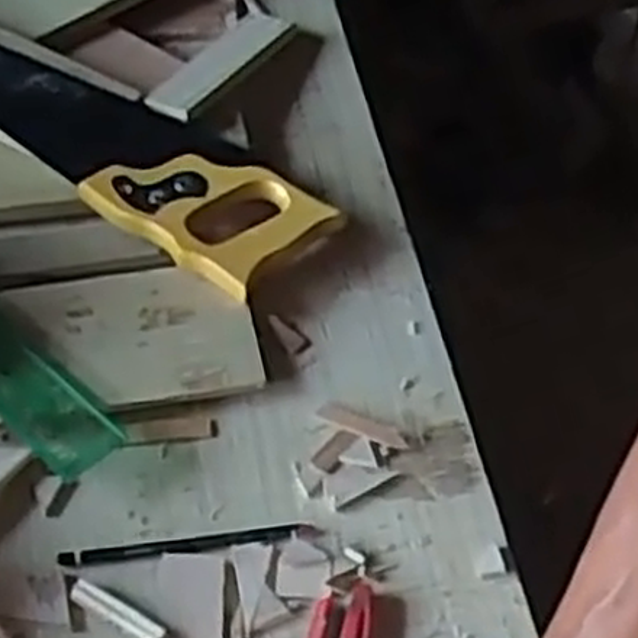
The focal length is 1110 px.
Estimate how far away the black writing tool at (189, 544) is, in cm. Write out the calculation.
Edges: (56, 562), (318, 530)
True span across the line of sight ≈ 14.7 cm
Span in the image = sqrt((318 - 56)^2 + (562 - 530)^2) = 264 px
Depth = focal length * true span / span in the image = 1110 * 14.7 / 264 = 61.8 cm
